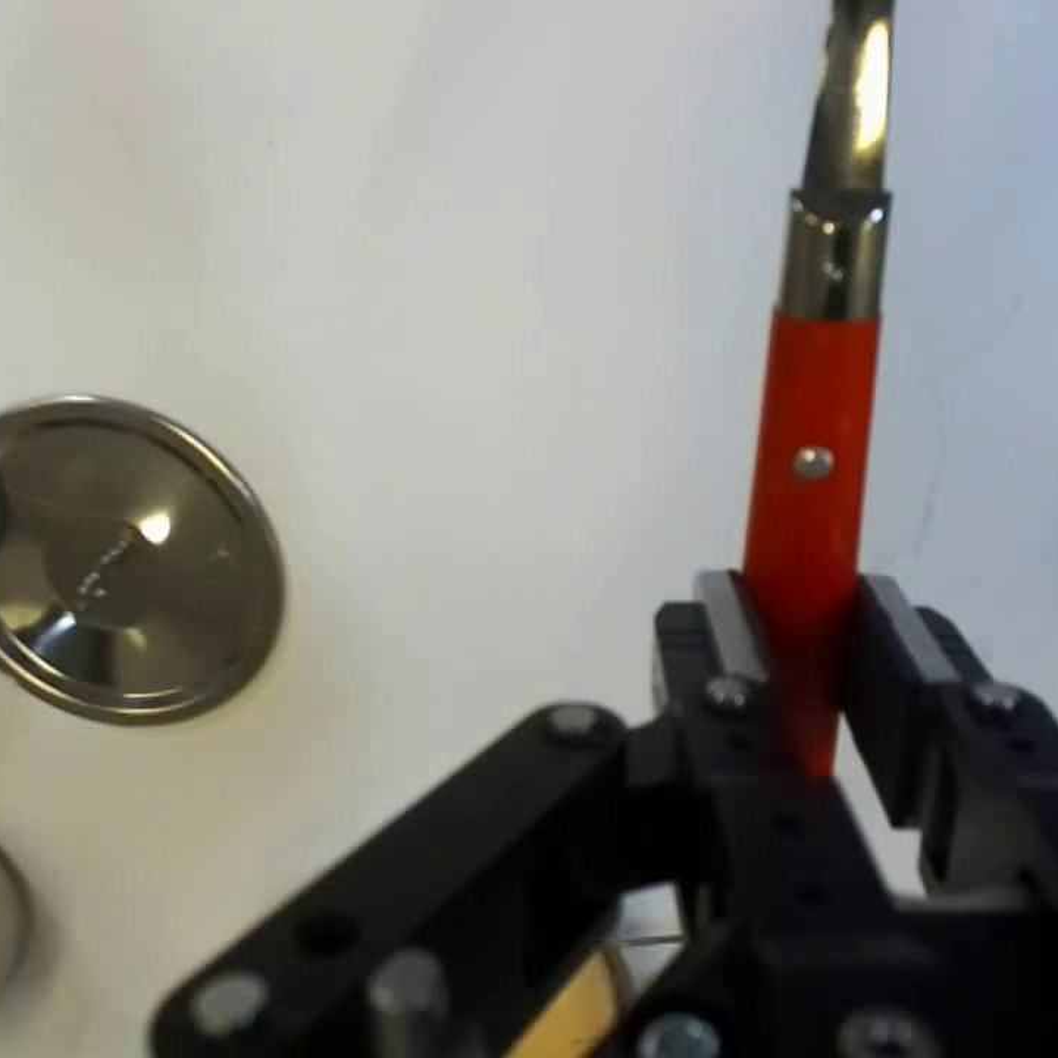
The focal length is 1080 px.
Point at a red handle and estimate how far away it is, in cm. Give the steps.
Position in the image: (819, 376)
Edge pixels: (747, 538), (858, 548)
Apparent size = √((858 - 747)² + (548 - 538)²) = 111 px
Physical size ≈ 1.6 cm
Depth = focal length · physical size / apparent size = 1080 · 1.6 / 111 = 15.6 cm
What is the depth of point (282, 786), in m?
0.337
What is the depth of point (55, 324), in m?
0.292
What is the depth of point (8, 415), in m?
0.301
